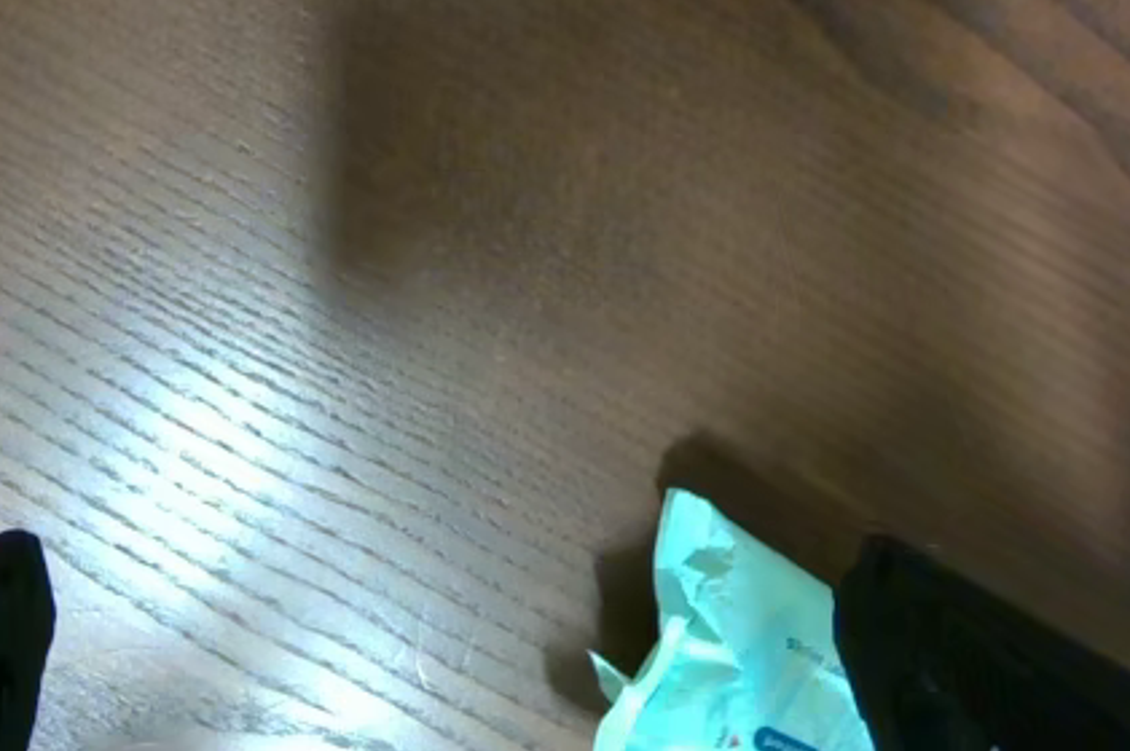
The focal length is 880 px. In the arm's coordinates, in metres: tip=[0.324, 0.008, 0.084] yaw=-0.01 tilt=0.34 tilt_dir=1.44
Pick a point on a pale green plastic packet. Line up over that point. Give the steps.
Pale green plastic packet: pixel (739, 687)
Where the gripper would land: (415, 378)
Error right in the picture ≈ 0.067 m
Error up in the picture ≈ -0.060 m
Picture right, in the arm's axes = (cos(yaw), sin(yaw)) = (cos(-0.01), sin(-0.01)) = (1.000, -0.010)
Picture up, in the arm's axes = (-sin(yaw), cos(yaw)) = (0.010, 1.000)
Move = error right × picture right + error up × picture up = 0.067 × (1.000, -0.010) + (-0.060) × (0.010, 1.000) = (0.066, -0.061) m
New position = tip + move = (0.324, 0.008) + (0.066, -0.061) = (0.390, -0.053) m
Distance to move = √(0.066² + (-0.061)²) = 0.090 m
Lined up before moving (within 0.02 m)? 0.090 ≥ 0.02, so no
